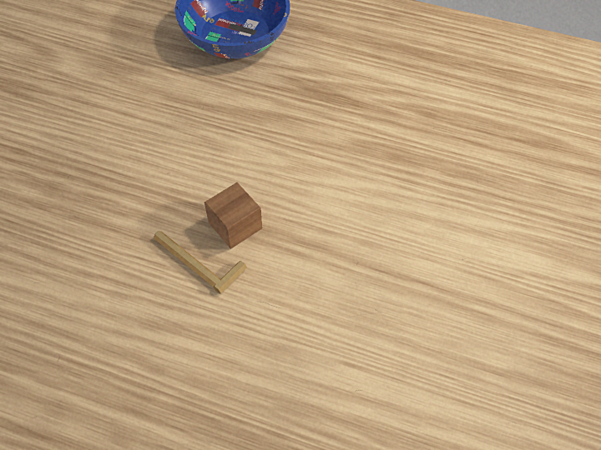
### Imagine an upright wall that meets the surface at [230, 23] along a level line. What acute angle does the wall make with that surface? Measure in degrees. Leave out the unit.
90

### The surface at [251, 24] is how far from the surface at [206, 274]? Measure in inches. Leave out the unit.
8.9

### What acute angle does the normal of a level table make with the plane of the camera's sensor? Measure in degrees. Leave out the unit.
58

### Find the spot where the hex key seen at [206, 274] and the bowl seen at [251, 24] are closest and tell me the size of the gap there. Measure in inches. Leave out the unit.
5.8

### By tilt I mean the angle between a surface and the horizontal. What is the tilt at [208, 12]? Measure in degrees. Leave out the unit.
47

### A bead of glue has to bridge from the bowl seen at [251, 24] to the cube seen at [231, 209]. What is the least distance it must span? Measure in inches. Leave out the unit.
4.6

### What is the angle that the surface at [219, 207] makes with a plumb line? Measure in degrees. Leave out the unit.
90

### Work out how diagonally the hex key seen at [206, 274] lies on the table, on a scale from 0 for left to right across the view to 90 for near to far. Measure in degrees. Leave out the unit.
40

